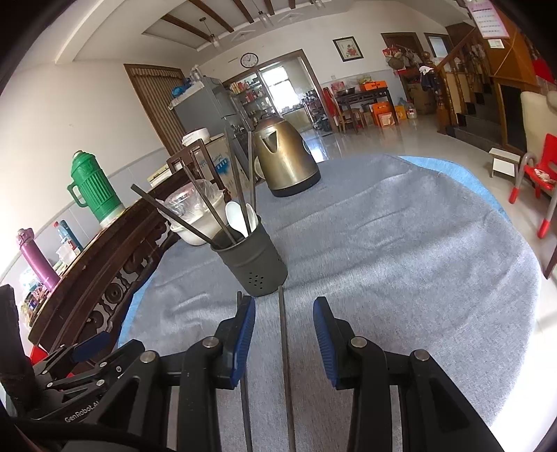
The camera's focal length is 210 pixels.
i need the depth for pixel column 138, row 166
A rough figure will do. 1.72m.
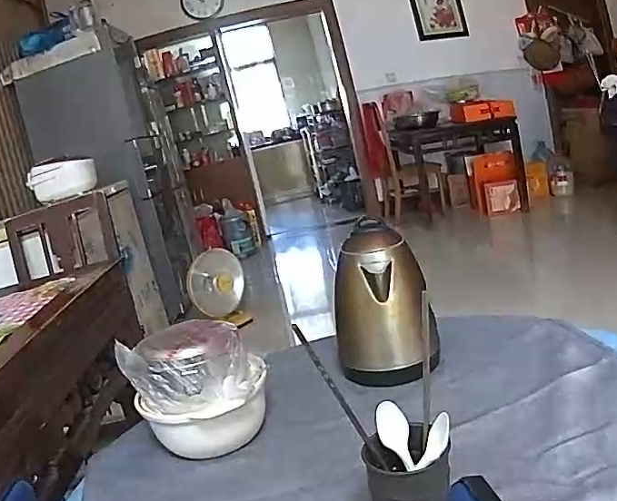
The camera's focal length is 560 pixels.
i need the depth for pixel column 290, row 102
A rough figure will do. 5.00m.
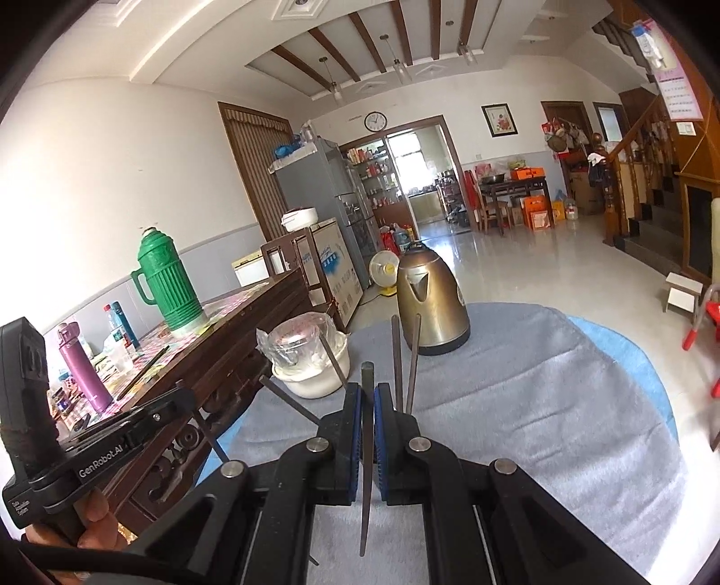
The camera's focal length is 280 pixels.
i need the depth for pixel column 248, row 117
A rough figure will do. 2.36m.
